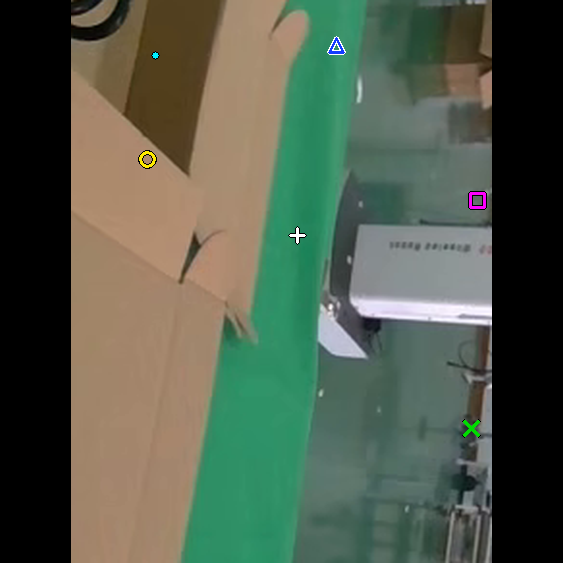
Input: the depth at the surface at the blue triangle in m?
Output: 0.873
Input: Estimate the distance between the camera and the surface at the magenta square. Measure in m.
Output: 6.482
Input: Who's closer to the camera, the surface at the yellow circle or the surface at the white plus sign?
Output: surface at the yellow circle
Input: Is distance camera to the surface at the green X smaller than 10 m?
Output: Yes.
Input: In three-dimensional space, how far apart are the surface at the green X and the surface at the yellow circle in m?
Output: 6.270
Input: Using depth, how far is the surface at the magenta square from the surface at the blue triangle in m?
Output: 5.848
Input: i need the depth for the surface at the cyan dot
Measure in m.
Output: 0.505
